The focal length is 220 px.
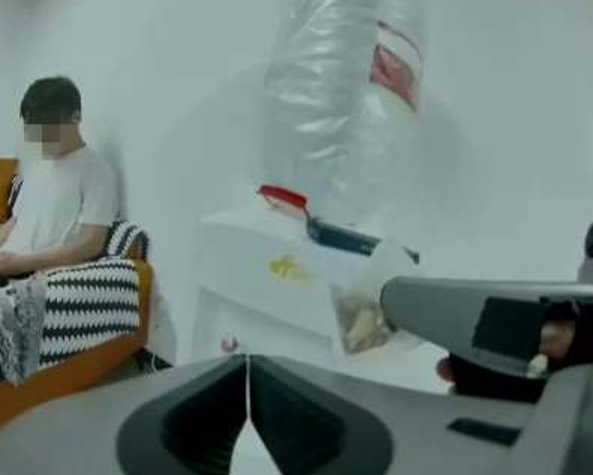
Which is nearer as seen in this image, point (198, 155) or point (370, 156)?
point (370, 156)

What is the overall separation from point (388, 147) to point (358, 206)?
9.0 centimetres

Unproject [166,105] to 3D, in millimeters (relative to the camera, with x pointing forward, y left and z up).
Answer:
(603, 406, 445)

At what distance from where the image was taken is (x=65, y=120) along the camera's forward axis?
445 mm

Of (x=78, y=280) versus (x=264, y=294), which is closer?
(x=264, y=294)

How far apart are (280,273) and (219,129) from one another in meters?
0.520

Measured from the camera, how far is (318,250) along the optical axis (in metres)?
0.263

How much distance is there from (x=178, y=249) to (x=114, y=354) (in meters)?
0.460

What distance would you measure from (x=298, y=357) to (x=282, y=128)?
0.335 metres

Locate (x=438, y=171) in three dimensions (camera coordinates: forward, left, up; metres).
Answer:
(0.520, -0.349, 0.160)

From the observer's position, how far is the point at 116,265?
1.779ft

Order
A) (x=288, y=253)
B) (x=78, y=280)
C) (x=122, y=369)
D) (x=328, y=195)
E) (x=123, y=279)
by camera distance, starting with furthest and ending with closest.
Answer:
1. (x=122, y=369)
2. (x=123, y=279)
3. (x=78, y=280)
4. (x=328, y=195)
5. (x=288, y=253)

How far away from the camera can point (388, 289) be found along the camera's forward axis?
12.0 centimetres

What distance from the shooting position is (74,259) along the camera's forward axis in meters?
0.500

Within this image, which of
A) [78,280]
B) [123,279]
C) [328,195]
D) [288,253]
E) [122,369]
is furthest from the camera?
[122,369]

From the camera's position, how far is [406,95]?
0.281 meters

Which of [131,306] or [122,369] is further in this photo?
[122,369]

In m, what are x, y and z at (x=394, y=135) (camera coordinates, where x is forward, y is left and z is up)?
(0.294, -0.137, 0.138)

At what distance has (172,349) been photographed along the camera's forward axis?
2.469 feet

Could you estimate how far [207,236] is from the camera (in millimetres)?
279

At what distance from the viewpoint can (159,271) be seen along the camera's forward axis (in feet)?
2.298

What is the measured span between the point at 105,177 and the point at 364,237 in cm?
84.4

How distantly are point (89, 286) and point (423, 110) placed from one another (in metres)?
0.960
